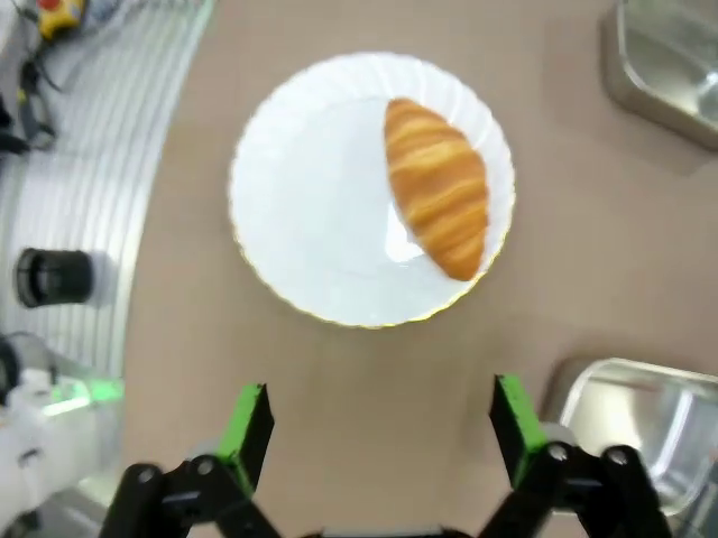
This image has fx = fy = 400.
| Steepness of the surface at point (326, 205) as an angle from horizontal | 2° |
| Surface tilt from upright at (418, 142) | 63° |
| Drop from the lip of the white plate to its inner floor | 1.2 cm |
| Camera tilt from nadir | 6° |
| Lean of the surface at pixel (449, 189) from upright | 71° |
